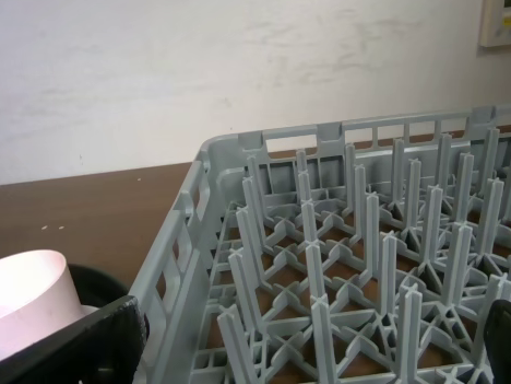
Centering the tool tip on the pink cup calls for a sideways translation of 19 cm to the left.
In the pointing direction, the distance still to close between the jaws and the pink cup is 9 cm.
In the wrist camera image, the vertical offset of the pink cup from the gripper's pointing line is 10 cm down.
